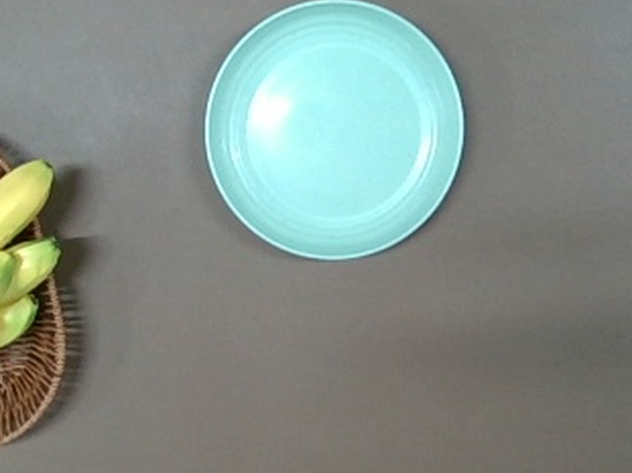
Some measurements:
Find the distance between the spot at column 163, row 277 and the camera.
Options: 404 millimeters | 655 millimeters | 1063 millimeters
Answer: 655 millimeters
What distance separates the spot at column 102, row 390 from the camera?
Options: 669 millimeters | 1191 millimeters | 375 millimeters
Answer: 669 millimeters
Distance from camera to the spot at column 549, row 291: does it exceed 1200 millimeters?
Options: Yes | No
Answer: No
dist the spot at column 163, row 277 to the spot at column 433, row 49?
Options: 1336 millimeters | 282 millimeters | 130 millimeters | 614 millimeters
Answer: 282 millimeters
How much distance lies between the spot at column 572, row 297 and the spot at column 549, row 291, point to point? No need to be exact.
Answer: 19 millimeters
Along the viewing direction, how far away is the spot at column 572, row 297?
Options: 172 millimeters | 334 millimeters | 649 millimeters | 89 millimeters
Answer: 649 millimeters
